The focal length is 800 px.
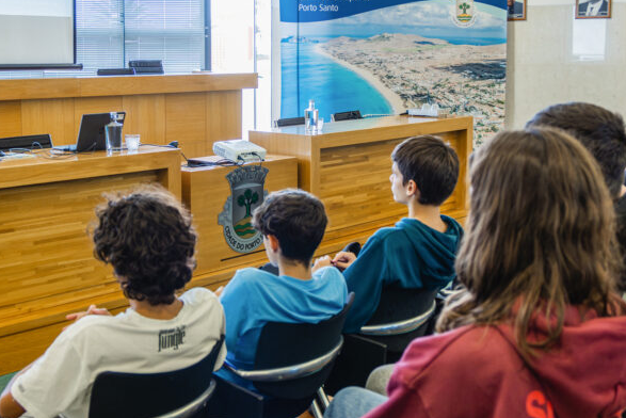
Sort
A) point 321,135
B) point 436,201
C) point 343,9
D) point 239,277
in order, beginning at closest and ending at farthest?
point 239,277, point 436,201, point 321,135, point 343,9

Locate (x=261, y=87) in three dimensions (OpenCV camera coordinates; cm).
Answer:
(-57, -134, 876)

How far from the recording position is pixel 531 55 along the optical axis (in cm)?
791

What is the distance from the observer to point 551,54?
778cm

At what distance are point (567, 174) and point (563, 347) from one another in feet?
0.84

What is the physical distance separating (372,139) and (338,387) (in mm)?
2892

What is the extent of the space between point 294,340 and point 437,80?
588 centimetres

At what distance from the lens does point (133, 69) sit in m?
6.44

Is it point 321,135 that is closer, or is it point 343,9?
point 321,135

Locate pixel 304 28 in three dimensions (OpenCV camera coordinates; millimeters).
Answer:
(-76, -1598, 7010)

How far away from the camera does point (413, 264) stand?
248 cm

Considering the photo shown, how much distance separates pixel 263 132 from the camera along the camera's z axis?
16.5 ft

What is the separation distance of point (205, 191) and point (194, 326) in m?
2.44

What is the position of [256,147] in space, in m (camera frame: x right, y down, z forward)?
(-0.32, -0.35, 4.54)

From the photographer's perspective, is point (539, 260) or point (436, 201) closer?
point (539, 260)

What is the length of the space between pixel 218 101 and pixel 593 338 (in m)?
5.73

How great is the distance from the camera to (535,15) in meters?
7.82

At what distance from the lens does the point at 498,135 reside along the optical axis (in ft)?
4.27

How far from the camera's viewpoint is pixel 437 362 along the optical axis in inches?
47.4

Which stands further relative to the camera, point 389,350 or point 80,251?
point 80,251

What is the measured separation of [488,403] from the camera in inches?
46.9

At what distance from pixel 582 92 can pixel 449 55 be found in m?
1.30

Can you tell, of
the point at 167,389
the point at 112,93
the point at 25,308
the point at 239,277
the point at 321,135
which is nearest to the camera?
the point at 167,389
